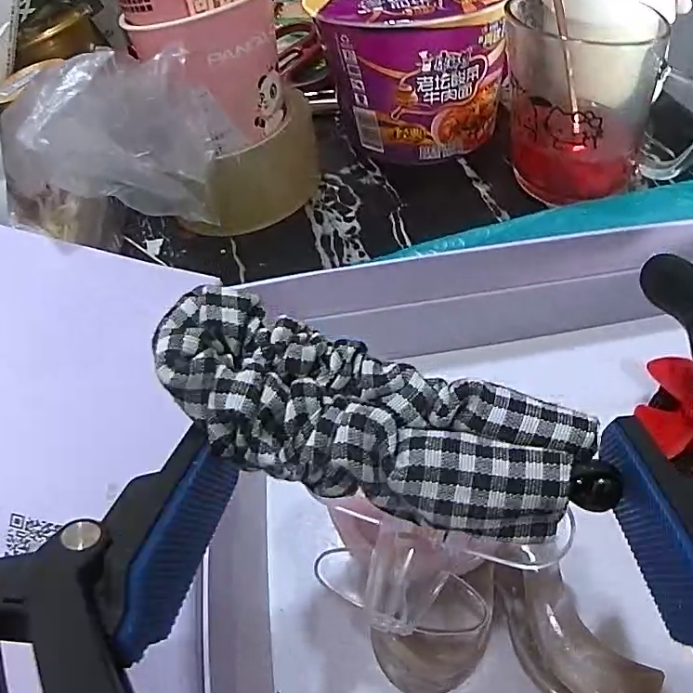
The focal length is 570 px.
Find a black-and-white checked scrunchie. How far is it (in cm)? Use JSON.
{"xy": [470, 456], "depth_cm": 9.6}
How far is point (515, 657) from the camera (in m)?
0.152
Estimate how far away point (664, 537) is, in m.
0.077
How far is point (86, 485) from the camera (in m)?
0.127
